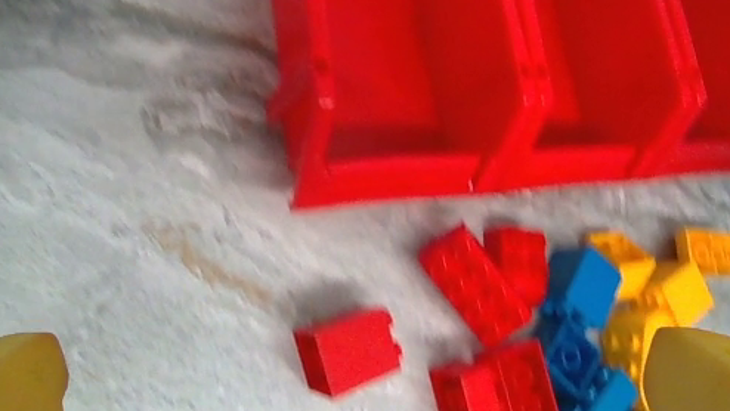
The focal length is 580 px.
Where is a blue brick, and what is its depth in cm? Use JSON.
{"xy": [571, 355], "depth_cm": 33.7}
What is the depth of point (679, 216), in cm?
43.1
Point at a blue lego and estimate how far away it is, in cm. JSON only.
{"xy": [584, 278], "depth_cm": 34.1}
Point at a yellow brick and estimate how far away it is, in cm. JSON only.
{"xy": [718, 255], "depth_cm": 40.8}
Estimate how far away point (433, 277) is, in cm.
31.7
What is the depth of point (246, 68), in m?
0.32
